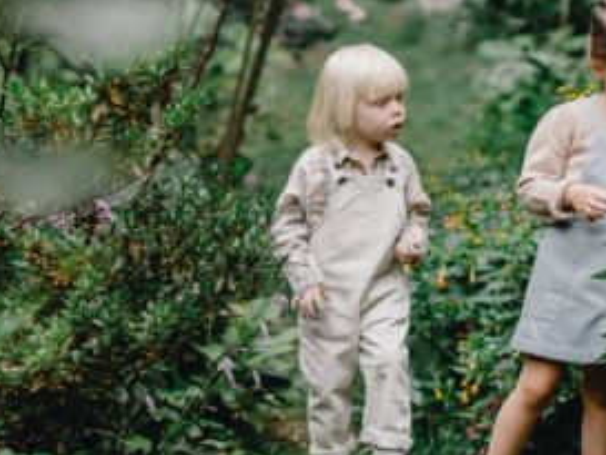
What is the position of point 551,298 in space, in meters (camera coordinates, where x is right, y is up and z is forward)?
(0.70, -0.20, 3.94)

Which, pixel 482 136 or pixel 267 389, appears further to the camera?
pixel 482 136

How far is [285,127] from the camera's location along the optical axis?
9.28 meters

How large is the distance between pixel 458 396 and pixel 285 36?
387 cm

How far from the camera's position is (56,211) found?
3.50 meters

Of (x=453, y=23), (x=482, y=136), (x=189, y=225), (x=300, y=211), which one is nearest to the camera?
(x=189, y=225)

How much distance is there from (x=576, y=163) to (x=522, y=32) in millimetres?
4778

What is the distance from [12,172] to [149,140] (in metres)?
0.90

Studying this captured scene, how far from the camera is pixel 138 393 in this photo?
3425 mm

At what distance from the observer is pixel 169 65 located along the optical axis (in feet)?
11.9

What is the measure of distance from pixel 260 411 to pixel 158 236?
5.38 ft

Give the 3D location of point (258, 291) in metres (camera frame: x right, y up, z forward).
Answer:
(-0.12, -0.17, 3.67)

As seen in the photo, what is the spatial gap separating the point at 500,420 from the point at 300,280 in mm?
737

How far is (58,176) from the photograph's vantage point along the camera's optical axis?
2.17 m

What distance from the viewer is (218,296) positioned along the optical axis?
11.7 feet

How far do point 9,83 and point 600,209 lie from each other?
5.15 feet

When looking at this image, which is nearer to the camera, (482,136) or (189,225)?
(189,225)

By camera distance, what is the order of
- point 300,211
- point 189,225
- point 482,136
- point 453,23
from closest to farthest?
point 189,225 < point 300,211 < point 482,136 < point 453,23

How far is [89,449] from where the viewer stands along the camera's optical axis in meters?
3.47

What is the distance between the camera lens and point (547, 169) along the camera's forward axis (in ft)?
13.2

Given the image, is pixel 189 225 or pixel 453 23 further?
pixel 453 23

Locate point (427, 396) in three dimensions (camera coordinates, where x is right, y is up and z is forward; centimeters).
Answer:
(44, -60, 498)

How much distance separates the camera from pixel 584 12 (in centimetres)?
824
